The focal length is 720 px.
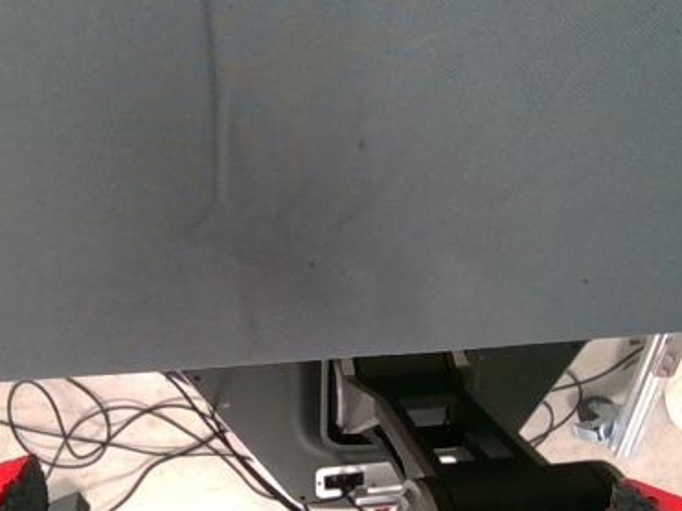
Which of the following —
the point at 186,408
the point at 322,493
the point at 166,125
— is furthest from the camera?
the point at 186,408

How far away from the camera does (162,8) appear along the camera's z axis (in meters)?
0.209

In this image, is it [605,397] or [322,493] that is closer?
[322,493]

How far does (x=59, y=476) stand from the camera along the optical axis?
122.2cm

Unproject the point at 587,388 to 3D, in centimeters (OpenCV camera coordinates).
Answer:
(42.7, 23.5, 128.3)

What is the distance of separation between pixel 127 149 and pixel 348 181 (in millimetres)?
72

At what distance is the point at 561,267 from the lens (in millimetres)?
274

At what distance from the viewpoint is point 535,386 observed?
3.121 feet

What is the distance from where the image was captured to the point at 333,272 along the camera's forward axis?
0.256m

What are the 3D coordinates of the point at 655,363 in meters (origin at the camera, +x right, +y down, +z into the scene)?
(0.504, 0.176, 1.197)

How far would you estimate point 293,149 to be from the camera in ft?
0.769

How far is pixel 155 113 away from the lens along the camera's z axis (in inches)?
8.67

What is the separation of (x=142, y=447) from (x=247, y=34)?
113.6 cm

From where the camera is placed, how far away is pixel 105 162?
223 mm

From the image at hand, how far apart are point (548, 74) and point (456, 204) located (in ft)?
0.163

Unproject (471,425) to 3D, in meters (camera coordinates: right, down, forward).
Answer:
(0.141, 0.186, 0.786)

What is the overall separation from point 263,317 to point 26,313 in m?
0.083

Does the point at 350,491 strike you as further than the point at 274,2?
Yes

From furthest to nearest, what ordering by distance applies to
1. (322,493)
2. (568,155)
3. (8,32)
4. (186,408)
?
(186,408)
(322,493)
(568,155)
(8,32)

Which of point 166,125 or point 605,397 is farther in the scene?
point 605,397

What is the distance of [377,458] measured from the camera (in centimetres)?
96.8

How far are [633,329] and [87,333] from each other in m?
0.209

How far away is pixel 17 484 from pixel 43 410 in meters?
1.205
